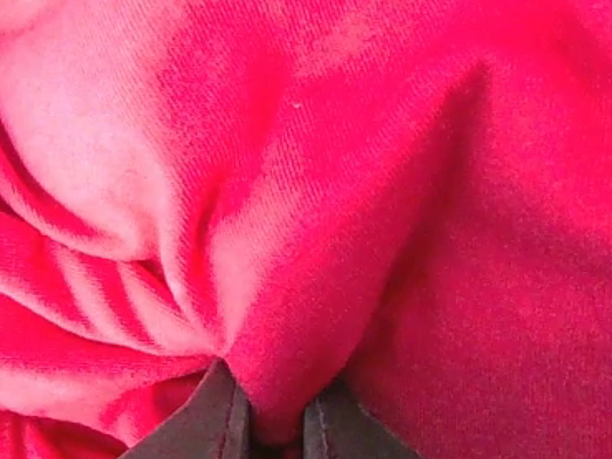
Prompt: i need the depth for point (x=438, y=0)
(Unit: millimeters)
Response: About 108 mm.

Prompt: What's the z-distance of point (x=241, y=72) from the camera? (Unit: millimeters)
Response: 112 mm.

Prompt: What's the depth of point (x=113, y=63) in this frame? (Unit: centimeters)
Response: It's 11.5 cm away.

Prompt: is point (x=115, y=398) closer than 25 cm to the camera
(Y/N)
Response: Y

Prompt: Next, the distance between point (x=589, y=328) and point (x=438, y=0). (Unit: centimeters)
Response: They're about 5.6 cm apart.

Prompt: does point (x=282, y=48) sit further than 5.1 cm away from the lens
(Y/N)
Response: Y

